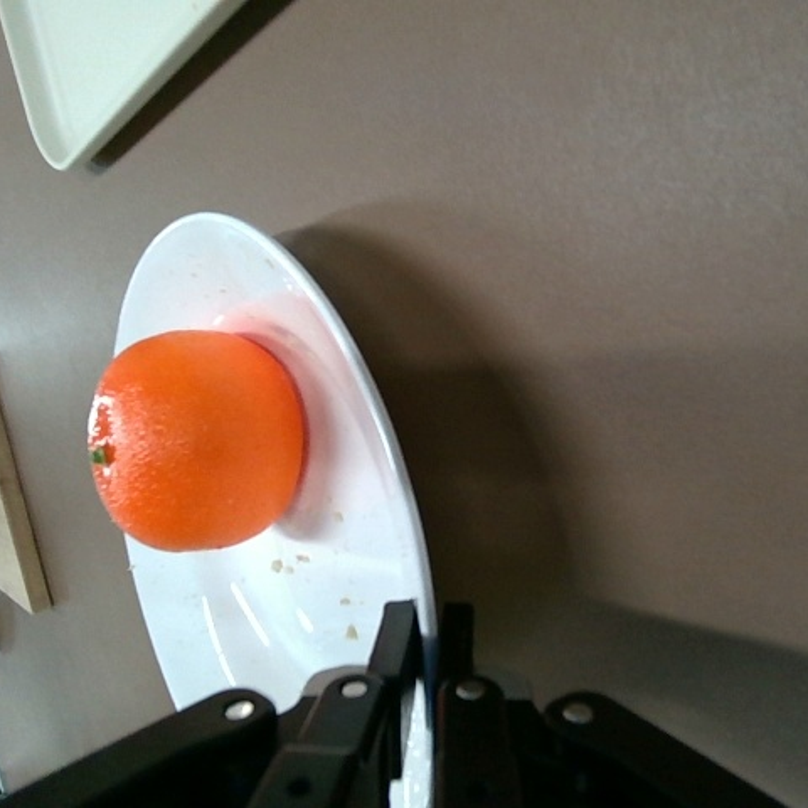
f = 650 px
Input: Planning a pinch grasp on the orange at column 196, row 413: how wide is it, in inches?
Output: 2.4 inches
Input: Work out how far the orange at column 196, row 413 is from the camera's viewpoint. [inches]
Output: 7.2 inches
